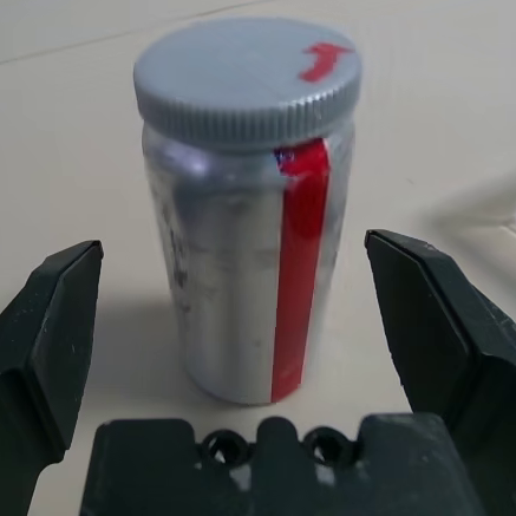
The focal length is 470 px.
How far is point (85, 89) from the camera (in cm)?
34.2
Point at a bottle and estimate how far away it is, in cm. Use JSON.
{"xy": [247, 221], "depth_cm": 10.3}
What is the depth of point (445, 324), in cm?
8.5
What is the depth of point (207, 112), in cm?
9.1
